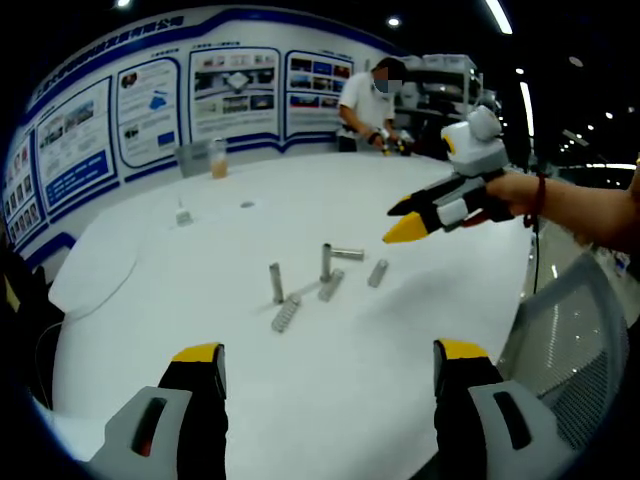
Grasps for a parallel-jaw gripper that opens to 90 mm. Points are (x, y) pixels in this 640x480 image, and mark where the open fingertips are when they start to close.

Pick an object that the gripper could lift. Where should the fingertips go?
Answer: [[314, 272], [341, 262]]

